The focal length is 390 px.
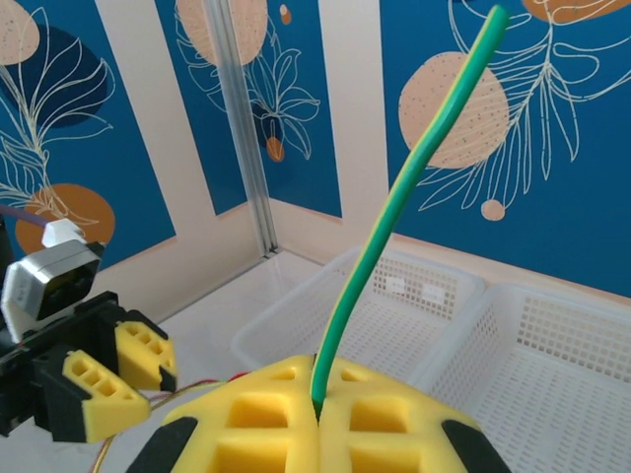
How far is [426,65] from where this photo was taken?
562 millimetres

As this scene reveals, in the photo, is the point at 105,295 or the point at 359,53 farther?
the point at 359,53

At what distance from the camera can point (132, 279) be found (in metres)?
0.823

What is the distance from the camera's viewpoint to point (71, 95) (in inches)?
26.31

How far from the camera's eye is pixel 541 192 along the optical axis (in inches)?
20.65

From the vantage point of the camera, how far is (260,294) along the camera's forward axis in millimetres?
849

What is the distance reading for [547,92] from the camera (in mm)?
471

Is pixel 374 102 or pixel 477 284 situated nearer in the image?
pixel 477 284

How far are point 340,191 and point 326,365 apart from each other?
0.740 meters

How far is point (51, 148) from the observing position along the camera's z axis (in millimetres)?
665

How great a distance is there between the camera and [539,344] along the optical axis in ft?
1.919

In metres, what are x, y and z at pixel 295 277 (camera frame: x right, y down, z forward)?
(-0.042, 0.094, 0.890)

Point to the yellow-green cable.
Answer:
(394, 207)

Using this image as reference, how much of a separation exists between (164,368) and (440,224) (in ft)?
1.702

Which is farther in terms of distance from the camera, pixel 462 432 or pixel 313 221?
pixel 313 221

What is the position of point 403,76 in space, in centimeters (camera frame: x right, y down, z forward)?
(13.9, -24.7, 59.5)

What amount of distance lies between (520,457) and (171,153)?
0.794m

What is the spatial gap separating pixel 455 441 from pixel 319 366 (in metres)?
0.026
